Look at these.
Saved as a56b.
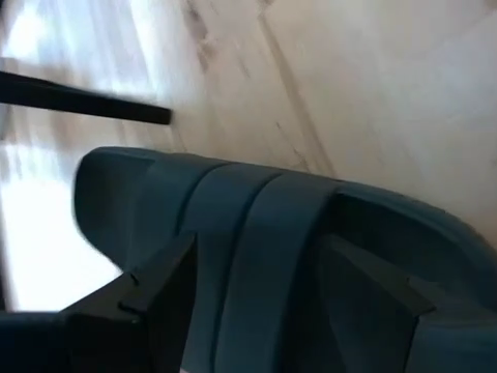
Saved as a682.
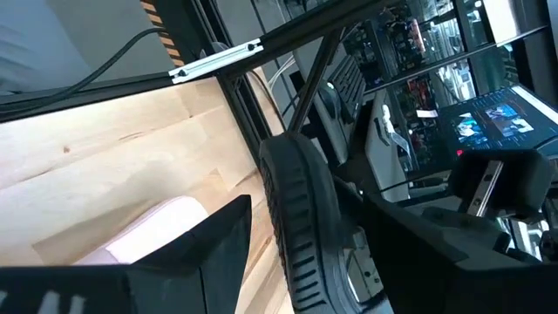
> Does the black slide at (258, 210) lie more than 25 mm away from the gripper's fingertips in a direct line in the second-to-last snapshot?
no
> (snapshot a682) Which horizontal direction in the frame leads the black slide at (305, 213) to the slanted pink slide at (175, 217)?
left
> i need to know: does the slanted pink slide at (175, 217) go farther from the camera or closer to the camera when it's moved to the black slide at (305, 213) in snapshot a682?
closer
